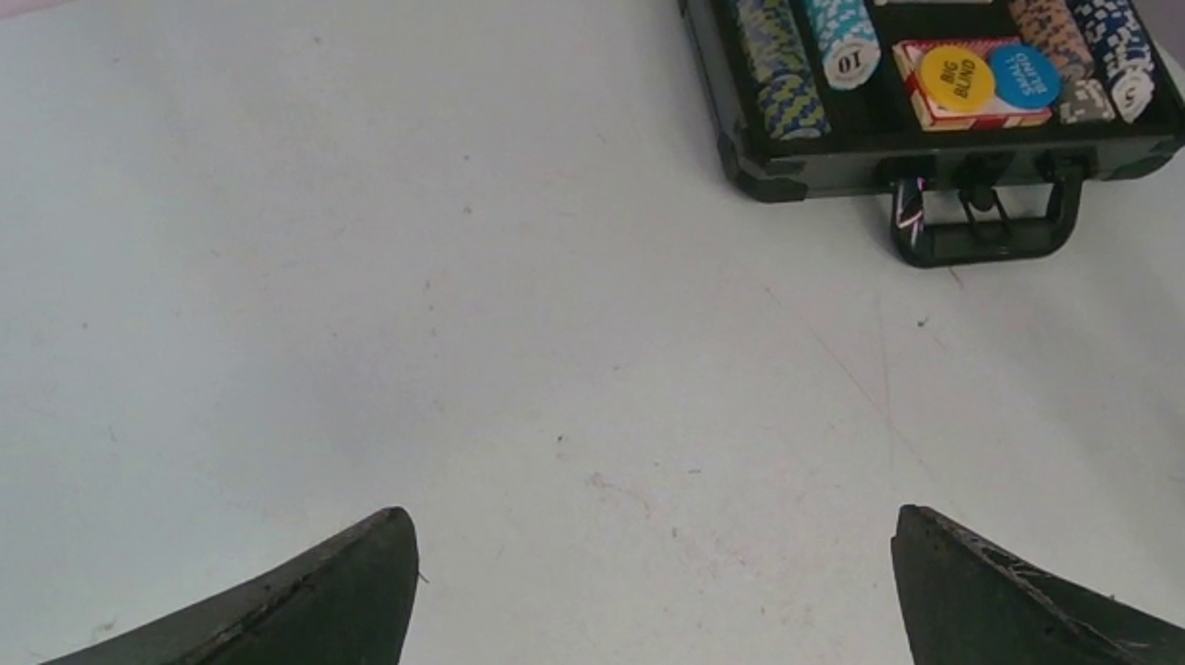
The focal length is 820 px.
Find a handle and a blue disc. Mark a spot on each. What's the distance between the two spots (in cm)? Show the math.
Handle: pixel (981, 241), depth ≈ 53.4 cm
Blue disc: pixel (1025, 75), depth ≈ 53.4 cm
Difference in the image plane ≈ 11.3 cm
Depth difference = 53.4 − 53.4 = 0.0 cm
Distance = √(difference in the image plane² + depth difference²) = √(11.3² + 0.0²) = 11.3 cm
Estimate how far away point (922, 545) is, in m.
0.132
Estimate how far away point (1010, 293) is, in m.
0.549
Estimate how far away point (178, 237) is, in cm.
46.5
